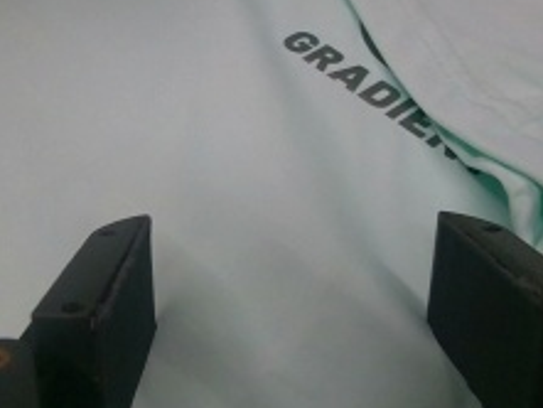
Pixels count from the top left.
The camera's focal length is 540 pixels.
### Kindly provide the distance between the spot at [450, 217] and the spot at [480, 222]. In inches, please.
0.2 inches

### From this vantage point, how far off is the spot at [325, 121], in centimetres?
13.5 centimetres

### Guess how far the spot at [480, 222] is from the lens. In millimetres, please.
87 millimetres

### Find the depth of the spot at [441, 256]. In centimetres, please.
8.9 centimetres

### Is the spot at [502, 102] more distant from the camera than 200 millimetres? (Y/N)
N

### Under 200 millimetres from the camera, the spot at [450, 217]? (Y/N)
Y

